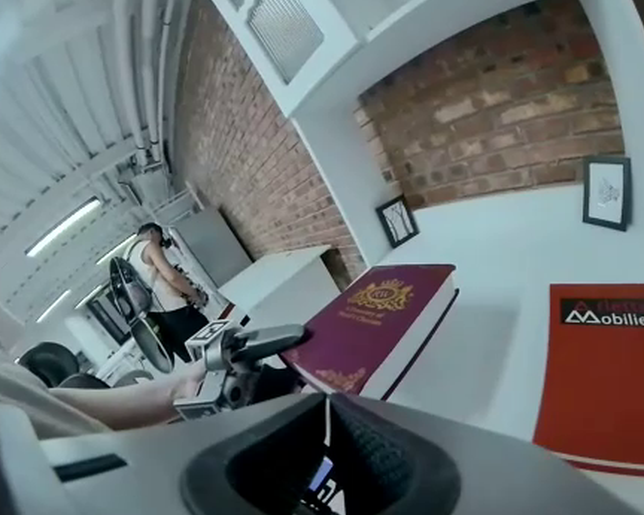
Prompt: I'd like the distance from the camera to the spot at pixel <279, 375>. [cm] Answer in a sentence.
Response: Looking through the camera, the spot at pixel <279, 375> is about 28.0 cm away.

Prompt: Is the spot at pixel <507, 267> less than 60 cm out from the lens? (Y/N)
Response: Y.

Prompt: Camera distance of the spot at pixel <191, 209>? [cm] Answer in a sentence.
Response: Looking through the camera, the spot at pixel <191, 209> is about 313.4 cm away.

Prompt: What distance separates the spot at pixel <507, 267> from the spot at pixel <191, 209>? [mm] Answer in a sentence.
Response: The Euclidean distance from the spot at pixel <507, 267> to the spot at pixel <191, 209> measures 3679 mm.

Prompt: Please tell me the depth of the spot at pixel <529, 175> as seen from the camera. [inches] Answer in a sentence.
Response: The spot at pixel <529, 175> is at a depth of 18.7 in.

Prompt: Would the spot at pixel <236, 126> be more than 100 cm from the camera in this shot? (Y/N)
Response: Y.

